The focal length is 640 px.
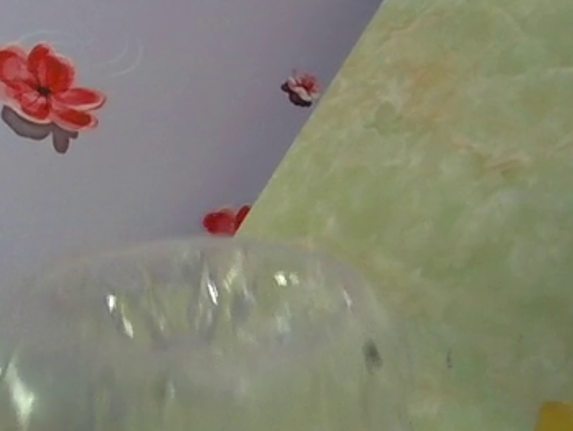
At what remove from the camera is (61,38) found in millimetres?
590

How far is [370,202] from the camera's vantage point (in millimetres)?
499

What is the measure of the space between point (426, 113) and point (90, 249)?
370mm

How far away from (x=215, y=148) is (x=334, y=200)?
0.20 meters

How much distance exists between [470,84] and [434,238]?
0.418ft

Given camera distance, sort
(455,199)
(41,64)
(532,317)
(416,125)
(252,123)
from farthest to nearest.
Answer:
(252,123), (41,64), (416,125), (455,199), (532,317)

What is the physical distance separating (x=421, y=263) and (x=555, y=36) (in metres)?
0.18

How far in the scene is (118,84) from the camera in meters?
0.62

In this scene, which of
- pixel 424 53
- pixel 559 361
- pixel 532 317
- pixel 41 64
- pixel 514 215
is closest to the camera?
pixel 559 361

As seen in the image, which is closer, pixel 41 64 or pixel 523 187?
pixel 523 187

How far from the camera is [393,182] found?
489 mm

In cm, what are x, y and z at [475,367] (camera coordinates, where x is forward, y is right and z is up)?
(36.1, 10.4, -8.4)

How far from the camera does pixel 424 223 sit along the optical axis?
1.459ft

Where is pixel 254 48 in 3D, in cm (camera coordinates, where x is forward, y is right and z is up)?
(67.2, -3.4, 17.8)

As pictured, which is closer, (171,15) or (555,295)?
(555,295)

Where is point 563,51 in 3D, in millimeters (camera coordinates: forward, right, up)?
(421, 181, 107)

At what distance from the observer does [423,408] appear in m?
0.37

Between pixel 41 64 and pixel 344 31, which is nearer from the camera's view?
pixel 41 64

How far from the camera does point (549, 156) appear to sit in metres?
0.39

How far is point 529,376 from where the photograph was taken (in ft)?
1.10

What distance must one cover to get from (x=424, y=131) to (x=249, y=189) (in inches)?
10.64

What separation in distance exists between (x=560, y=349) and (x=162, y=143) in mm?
448

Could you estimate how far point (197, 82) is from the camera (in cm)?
65.7
